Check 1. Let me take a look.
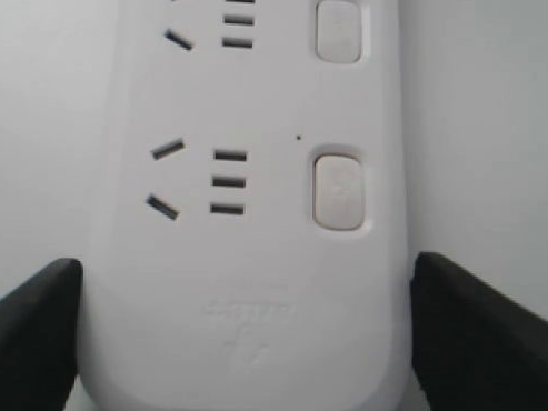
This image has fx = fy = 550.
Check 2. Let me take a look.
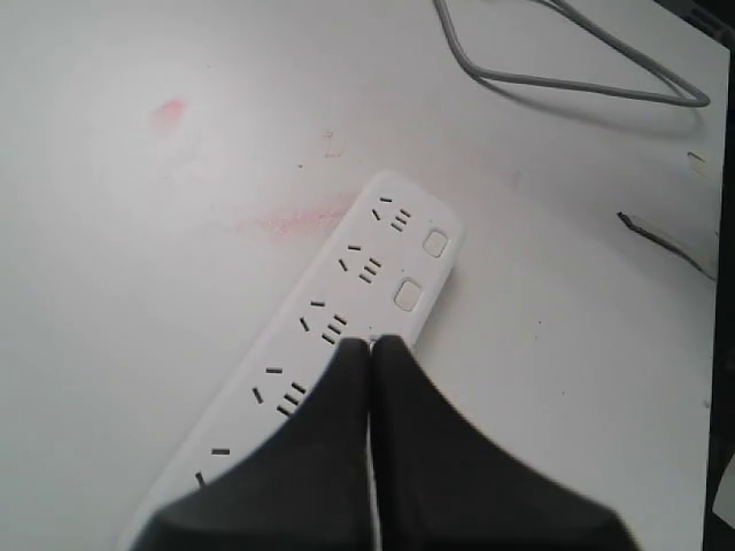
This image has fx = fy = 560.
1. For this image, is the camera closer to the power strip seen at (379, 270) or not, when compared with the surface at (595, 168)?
yes
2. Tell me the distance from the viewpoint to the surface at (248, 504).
0.06 meters
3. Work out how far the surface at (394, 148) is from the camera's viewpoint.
0.39 meters
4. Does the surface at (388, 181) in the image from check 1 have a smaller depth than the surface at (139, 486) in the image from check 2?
yes
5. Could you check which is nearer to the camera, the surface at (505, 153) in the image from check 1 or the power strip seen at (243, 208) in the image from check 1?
the power strip seen at (243, 208) in the image from check 1
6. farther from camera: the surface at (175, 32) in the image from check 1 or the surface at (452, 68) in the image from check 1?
the surface at (452, 68) in the image from check 1
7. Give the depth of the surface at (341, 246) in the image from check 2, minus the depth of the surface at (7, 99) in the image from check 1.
0.16 meters
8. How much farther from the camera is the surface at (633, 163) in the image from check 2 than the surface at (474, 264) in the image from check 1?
0.32 meters
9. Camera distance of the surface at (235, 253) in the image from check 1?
0.11 meters
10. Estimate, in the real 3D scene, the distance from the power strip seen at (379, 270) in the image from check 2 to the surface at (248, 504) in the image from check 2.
0.24 meters
